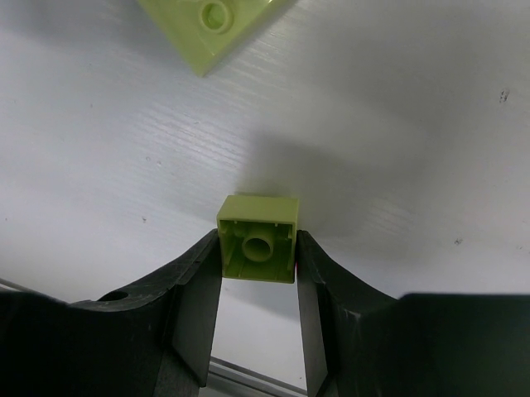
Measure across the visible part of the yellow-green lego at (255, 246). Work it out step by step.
Real size ≈ 3.5 cm
Endpoints: (254, 280), (258, 197)
Size in pixels = sqrt((258 - 254)^2 + (280 - 197)^2) = 83 px
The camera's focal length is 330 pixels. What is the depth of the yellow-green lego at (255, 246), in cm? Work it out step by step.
Depth = focal length * real size / size in pixels = 330 * 3.5 / 83 = 13.9 cm
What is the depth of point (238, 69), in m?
0.12
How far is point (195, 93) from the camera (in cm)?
13.0
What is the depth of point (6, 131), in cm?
15.2
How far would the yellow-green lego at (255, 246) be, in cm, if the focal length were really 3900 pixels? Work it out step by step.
Depth = focal length * real size / size in pixels = 3900 * 3.5 / 83 = 164.5 cm
